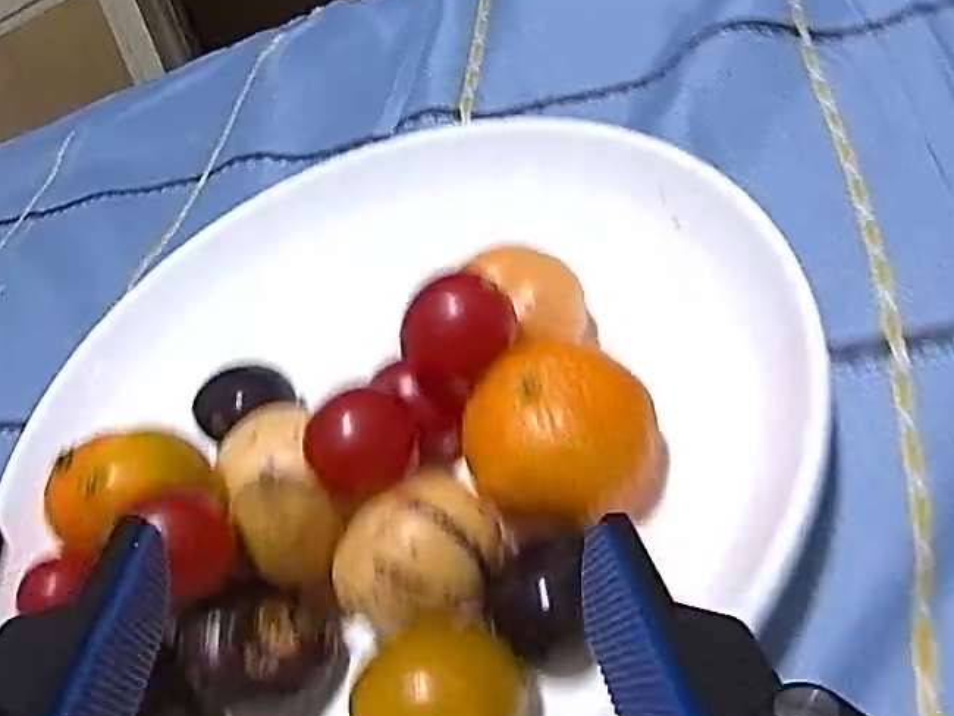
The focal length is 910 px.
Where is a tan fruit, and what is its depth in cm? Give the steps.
Location: (417, 552)
Edges: (334, 567), (503, 534)
Apparent size = sqrt((503 - 334)^2 + (567 - 534)^2) = 172 px
True size ≈ 4.0 cm
Distance = focal length * true size / apparent size = 910 * 4.0 / 172 = 21.2 cm
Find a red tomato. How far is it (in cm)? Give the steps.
Location: (458, 327)
Edges: (415, 379), (492, 284)
Apparent size = sqrt((492 - 415)^2 + (379 - 284)^2) = 122 px
True size ≈ 3.1 cm
Distance = focal length * true size / apparent size = 910 * 3.1 / 122 = 23.1 cm
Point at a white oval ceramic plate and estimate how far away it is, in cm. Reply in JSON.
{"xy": [303, 280], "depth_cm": 33.8}
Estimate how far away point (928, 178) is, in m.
0.26
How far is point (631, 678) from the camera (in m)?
0.09
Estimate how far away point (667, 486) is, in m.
0.22
